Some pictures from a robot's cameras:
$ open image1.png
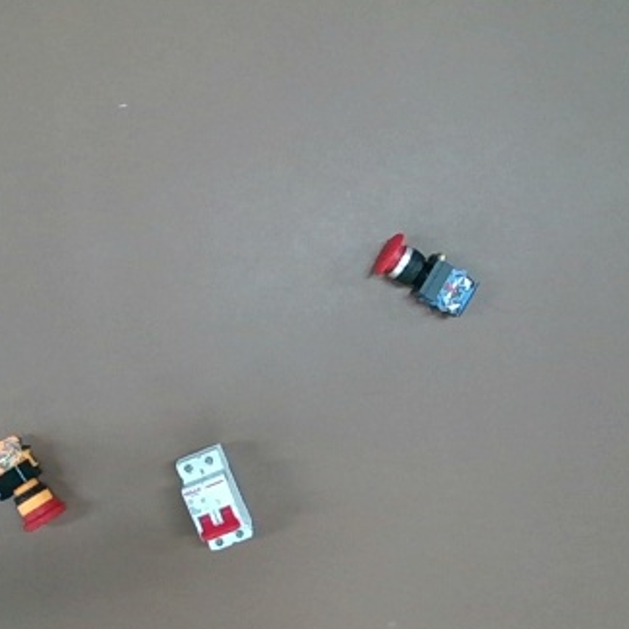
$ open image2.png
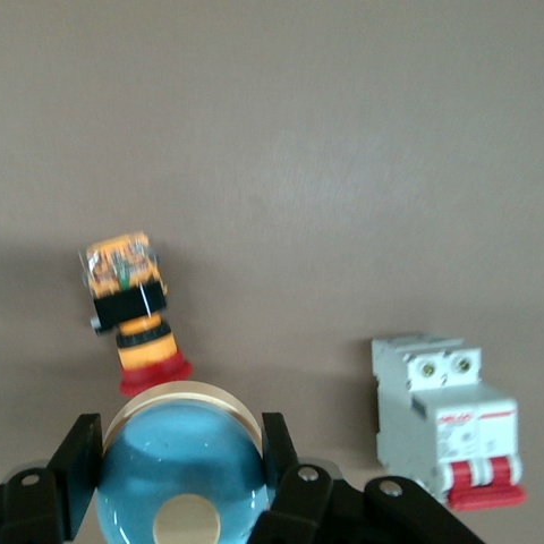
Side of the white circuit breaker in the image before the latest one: left.
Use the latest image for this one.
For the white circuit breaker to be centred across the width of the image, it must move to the left.
